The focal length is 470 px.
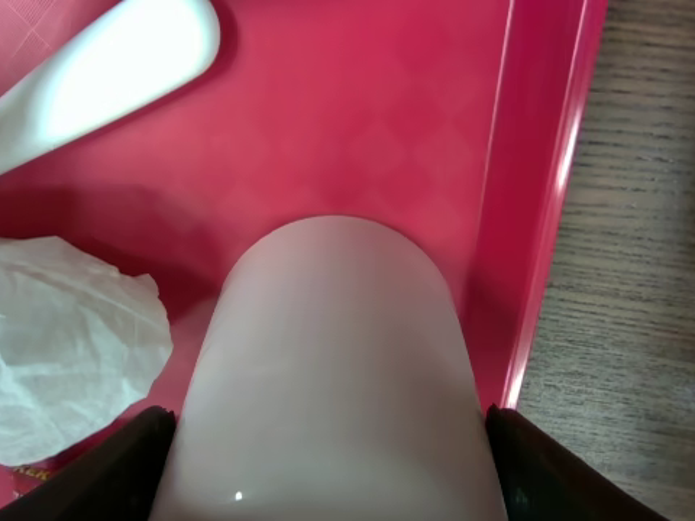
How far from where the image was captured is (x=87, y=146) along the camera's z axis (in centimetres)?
12.5

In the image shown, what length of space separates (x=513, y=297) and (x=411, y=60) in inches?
2.63

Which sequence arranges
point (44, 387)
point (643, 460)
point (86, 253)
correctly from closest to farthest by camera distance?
point (44, 387), point (86, 253), point (643, 460)

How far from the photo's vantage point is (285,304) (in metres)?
0.10

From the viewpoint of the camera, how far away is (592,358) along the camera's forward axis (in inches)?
5.86

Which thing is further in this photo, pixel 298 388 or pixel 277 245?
pixel 277 245

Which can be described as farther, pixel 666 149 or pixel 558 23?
pixel 666 149

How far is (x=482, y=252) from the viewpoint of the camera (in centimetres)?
13.3

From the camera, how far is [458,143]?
124 millimetres

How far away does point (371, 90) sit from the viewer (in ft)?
0.39

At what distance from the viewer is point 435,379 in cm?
8.8

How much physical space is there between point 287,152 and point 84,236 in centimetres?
6.5

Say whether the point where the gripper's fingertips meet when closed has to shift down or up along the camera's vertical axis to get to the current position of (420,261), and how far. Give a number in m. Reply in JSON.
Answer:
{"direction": "up", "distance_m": 0.034}

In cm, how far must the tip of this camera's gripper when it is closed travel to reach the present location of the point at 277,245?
5.1

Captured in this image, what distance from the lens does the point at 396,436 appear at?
7.4cm

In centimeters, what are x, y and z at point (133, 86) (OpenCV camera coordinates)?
(-5.2, -4.2, 11.1)

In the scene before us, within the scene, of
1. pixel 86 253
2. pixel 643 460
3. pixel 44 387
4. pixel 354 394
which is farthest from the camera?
pixel 643 460

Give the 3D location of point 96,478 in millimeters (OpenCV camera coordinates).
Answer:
(-35, 30, 63)

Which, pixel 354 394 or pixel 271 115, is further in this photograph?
pixel 271 115

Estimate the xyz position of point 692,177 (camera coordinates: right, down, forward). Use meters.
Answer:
(0.093, -0.022, 0.130)

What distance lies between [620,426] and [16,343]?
0.18 metres

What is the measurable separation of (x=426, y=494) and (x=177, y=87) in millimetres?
104

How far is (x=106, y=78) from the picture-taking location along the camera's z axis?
11.0 centimetres

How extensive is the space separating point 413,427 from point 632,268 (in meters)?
0.10

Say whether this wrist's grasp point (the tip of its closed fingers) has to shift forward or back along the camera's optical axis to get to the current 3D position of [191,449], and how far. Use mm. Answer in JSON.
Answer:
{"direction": "back", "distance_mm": 19}

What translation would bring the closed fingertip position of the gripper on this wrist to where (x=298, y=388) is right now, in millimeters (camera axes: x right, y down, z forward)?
(-3, -13, -17)

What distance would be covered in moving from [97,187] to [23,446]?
0.226 feet
